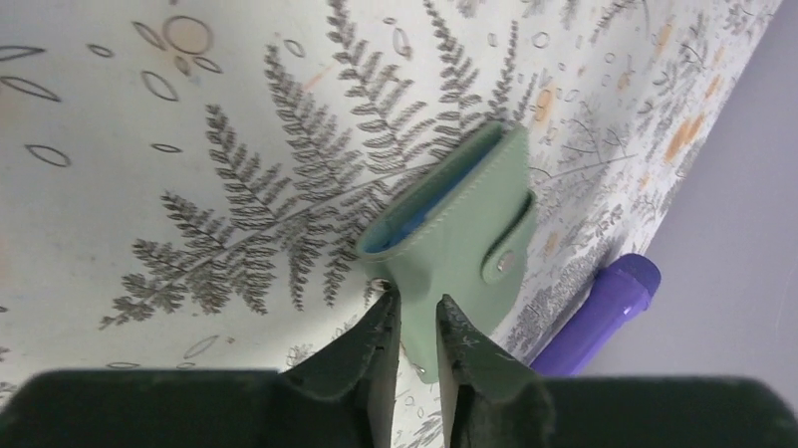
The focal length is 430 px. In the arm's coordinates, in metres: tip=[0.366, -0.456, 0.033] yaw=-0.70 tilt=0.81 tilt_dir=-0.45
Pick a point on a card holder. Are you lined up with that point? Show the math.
Card holder: at (444, 243)
Spot straight below the gripper: (411, 295)
Error right in the image ≈ 0.015 m
Error up in the image ≈ 0.014 m
Image right, in the arm's axes = (cos(yaw), sin(yaw)) = (cos(-0.70), sin(-0.70)) = (0.765, -0.644)
Image up, in the arm's axes = (-sin(yaw), cos(yaw)) = (0.644, 0.765)
Move = error right × image right + error up × image up = 0.015 × (0.765, -0.644) + 0.014 × (0.644, 0.765) = (0.020, 0.001) m
Target = tip + move = (0.366, -0.456) + (0.020, 0.001) = (0.386, -0.455) m
Distance to move = √(0.020² + 0.001²) = 0.02002 m
Lined up (within 0.02 m)? 0.02002 ≥ 0.02, so no
